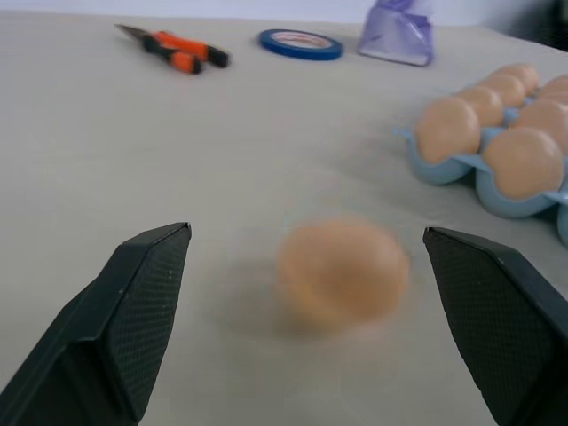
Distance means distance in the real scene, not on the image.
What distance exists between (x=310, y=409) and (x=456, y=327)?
0.154ft

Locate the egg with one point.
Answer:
(342,271)

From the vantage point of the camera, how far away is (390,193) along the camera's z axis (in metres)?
0.211

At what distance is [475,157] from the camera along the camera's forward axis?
0.198m

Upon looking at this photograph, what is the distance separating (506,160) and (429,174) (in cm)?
4.2

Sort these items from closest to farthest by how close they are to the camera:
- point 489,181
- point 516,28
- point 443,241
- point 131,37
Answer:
point 443,241 < point 489,181 < point 131,37 < point 516,28

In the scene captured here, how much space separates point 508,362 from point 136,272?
0.073 meters

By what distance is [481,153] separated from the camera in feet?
0.656

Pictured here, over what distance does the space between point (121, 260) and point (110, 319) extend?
0.015 metres

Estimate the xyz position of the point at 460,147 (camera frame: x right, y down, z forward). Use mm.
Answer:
(101, -38, 199)

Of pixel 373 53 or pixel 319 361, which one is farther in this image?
pixel 373 53

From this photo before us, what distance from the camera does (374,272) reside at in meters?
0.122

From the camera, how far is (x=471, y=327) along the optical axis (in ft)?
0.254

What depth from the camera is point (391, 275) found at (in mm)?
123

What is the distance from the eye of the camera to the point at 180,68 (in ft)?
1.102

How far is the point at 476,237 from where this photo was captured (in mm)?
86

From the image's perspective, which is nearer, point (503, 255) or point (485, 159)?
point (503, 255)

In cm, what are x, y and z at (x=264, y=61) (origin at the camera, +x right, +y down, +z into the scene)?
(-2.3, -17.5, 40.1)
